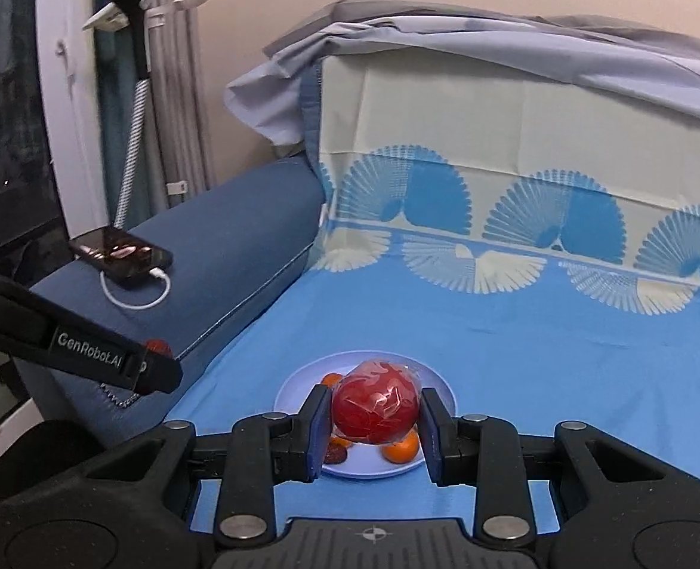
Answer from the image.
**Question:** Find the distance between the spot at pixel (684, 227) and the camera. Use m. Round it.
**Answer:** 0.66 m, roughly.

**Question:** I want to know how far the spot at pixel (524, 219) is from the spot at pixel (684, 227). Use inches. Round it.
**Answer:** I get 13 in.

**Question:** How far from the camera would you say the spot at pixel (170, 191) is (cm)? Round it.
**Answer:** 99 cm, roughly.

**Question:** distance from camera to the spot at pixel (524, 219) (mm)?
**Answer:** 774 mm.

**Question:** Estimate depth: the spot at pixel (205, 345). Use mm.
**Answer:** Somewhere near 565 mm.

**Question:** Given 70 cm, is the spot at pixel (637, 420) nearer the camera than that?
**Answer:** yep

